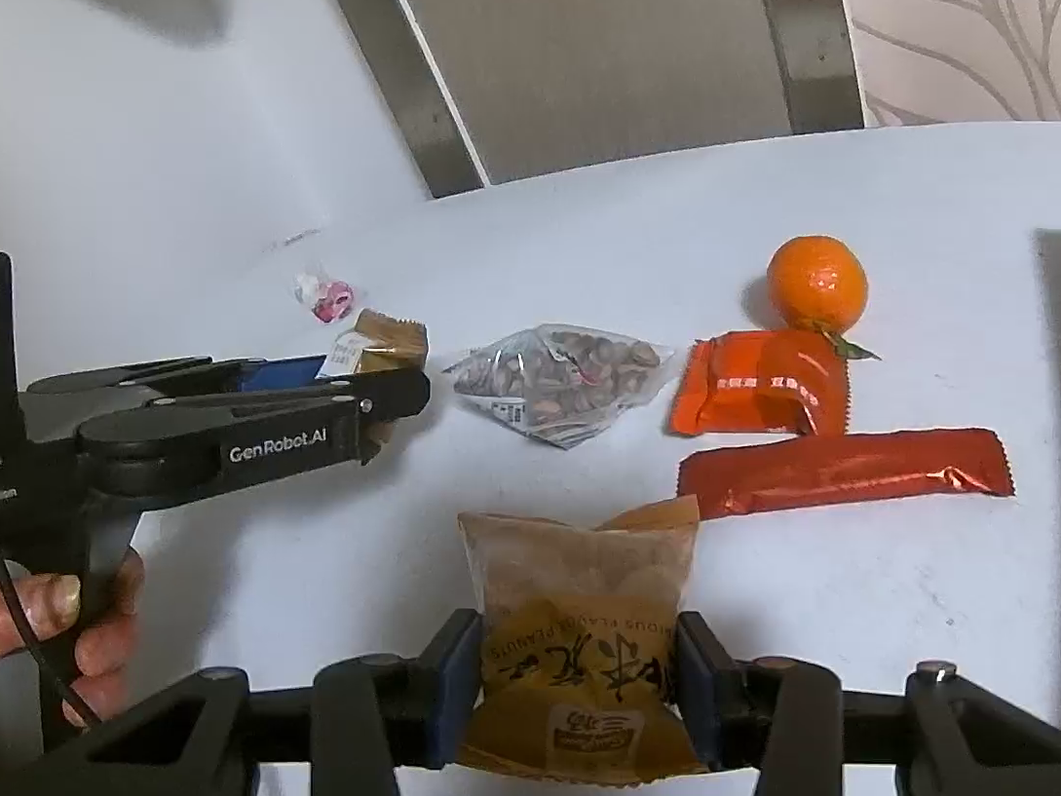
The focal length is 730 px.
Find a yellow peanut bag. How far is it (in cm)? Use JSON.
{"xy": [580, 616], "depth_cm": 13.3}
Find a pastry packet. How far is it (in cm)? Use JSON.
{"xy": [379, 344], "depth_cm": 27.6}
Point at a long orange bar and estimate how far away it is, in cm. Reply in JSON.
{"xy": [849, 471], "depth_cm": 23.7}
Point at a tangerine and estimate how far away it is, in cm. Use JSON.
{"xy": [816, 284], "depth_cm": 27.4}
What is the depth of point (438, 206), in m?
0.542
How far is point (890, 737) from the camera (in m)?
0.085
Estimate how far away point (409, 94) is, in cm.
56.5
